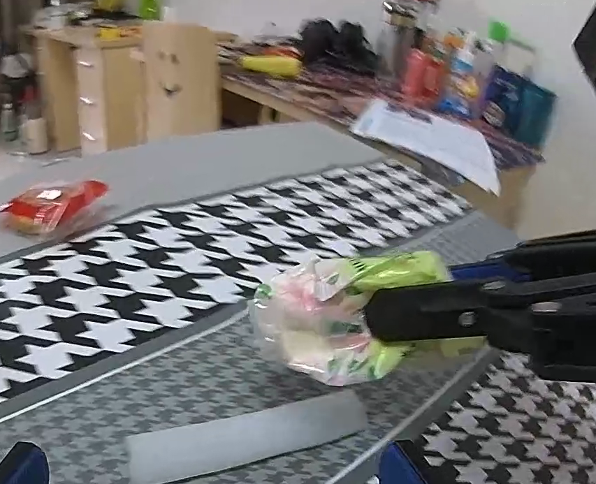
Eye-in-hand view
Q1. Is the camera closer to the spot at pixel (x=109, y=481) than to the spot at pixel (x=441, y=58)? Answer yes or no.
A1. yes

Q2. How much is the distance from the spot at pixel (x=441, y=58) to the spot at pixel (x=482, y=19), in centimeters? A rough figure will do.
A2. around 18 centimetres

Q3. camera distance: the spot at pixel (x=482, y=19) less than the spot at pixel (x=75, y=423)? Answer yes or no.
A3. no

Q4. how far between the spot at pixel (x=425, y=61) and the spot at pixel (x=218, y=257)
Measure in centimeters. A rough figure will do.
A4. around 88 centimetres

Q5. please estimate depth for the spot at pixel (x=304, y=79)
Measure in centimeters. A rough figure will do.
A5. around 87 centimetres

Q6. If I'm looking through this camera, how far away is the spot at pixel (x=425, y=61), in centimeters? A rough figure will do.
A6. around 94 centimetres

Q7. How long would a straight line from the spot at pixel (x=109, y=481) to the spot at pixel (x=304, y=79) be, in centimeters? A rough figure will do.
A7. around 86 centimetres

